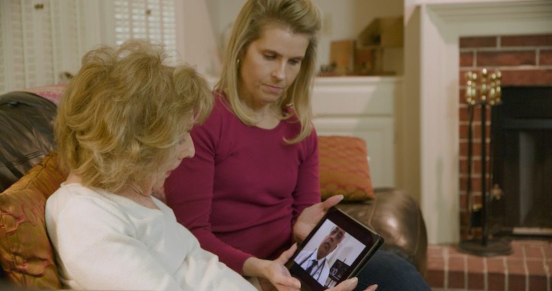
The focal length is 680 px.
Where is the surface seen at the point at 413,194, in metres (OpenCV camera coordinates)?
(0.70, 0.25, 3.45)

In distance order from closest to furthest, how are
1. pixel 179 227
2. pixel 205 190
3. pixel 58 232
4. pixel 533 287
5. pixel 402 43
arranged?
1. pixel 58 232
2. pixel 179 227
3. pixel 205 190
4. pixel 533 287
5. pixel 402 43

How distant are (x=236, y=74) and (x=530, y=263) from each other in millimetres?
1884

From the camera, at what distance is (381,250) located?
1.61 meters

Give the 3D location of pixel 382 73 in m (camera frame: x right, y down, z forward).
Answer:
(0.61, -0.41, 3.89)

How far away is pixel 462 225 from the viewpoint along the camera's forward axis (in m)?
3.26

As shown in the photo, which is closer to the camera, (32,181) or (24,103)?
(32,181)

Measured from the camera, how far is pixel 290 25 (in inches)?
62.8

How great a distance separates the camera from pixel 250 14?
62.7 inches

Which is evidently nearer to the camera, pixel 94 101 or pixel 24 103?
pixel 94 101

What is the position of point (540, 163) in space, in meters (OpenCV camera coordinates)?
(1.21, 0.08, 3.09)

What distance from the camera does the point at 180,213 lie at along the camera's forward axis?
4.86ft

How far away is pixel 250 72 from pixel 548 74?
6.64 feet

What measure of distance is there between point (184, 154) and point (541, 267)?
219 centimetres

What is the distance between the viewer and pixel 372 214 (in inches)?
87.0

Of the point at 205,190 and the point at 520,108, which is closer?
the point at 205,190

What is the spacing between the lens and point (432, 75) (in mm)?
3160

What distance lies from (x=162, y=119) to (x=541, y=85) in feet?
7.82

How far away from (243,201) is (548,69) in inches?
82.6

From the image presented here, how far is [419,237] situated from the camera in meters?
2.15

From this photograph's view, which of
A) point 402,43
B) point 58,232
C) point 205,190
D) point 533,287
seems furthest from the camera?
point 402,43

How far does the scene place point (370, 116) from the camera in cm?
347

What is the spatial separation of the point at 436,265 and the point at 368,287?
1.63 meters
